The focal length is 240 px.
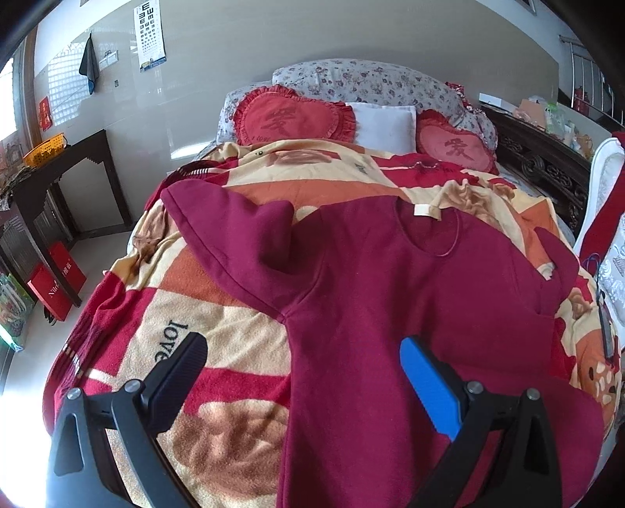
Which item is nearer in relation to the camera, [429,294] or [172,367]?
[172,367]

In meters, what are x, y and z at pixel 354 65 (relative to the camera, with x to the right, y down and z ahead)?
(0.217, -0.836, 0.711)

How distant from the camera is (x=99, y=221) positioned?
144.4 centimetres

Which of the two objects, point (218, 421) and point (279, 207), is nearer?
point (218, 421)

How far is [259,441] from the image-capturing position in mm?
165

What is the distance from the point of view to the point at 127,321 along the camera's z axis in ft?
0.747

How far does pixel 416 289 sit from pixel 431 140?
0.835 metres

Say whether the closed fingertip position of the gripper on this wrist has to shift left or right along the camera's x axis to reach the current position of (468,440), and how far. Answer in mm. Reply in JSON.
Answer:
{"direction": "right", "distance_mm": 46}

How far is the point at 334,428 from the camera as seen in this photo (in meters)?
0.163

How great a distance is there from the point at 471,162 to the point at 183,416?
109.3cm

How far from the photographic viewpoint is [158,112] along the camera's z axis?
99.3cm

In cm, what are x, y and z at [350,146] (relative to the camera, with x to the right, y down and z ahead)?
(13.0, -32.5, 57.8)

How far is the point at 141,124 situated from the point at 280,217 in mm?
1459

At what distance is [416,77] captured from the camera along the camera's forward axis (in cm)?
70.6

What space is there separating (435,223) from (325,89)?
0.786 meters

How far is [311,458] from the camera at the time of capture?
0.144 meters

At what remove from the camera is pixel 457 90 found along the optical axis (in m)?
0.750

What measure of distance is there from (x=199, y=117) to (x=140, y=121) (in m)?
0.427

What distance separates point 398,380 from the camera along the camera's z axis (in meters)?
0.178

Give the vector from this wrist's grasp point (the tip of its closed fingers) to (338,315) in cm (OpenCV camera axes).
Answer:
(3.8, 1.5, 11.1)

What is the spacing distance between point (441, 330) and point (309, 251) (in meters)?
0.186

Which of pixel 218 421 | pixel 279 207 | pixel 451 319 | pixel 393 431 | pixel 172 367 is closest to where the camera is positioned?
pixel 172 367

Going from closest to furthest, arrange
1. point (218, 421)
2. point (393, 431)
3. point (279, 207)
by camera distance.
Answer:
point (393, 431), point (218, 421), point (279, 207)

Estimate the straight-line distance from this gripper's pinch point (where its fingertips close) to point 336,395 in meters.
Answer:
0.098

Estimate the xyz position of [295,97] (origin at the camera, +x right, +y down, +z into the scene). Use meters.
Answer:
(-0.022, -0.625, 0.723)

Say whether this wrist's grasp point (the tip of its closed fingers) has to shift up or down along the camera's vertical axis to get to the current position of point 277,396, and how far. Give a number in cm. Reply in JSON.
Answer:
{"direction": "down", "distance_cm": 8.1}

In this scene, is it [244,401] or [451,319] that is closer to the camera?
[244,401]
